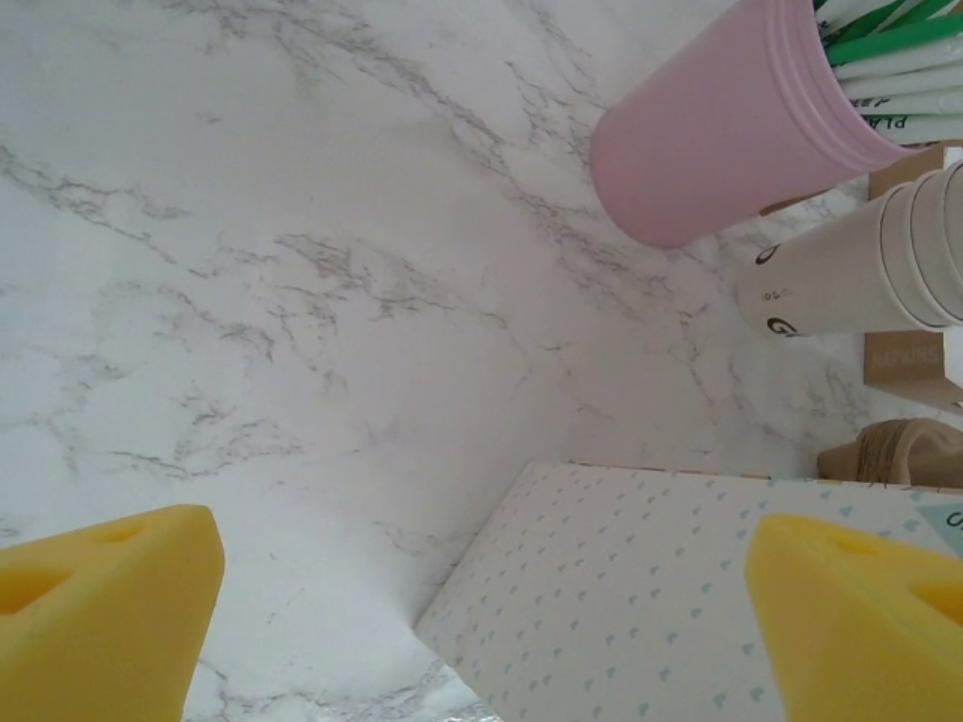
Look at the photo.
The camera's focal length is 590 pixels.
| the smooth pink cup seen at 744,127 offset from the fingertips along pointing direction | 0.235 m |
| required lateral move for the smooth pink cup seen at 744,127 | right |
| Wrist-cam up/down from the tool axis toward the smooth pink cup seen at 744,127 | up |
